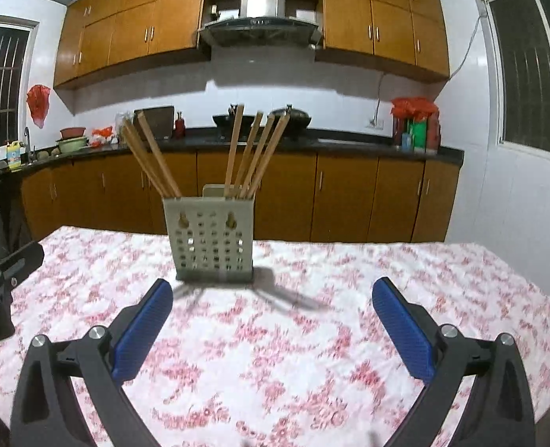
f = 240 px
Operator: Depth estimate for point <181, 338>, please. Answer in metres.
Robot: approx. 0.3 m
Operator: Check: point <451, 210> nearer than 2.7 m to camera?
Robot: yep
Operator: Estimate how far from the lens point <95, 191> is. Answer in metres.
Robot: approx. 1.5 m
